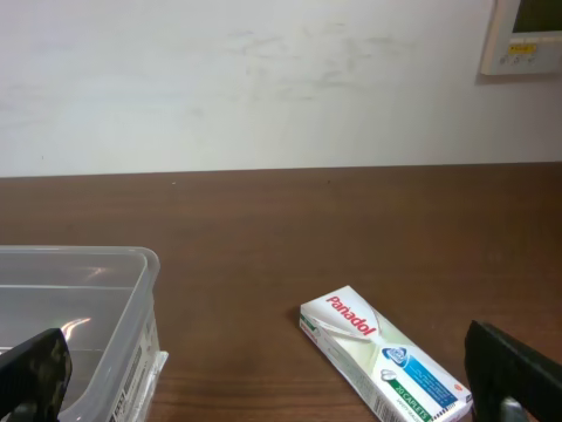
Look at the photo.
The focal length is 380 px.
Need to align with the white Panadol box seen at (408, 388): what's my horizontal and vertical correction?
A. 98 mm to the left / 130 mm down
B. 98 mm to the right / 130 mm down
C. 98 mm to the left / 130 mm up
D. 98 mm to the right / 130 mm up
B. 98 mm to the right / 130 mm down
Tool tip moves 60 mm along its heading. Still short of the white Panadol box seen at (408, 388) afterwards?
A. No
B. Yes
B. Yes
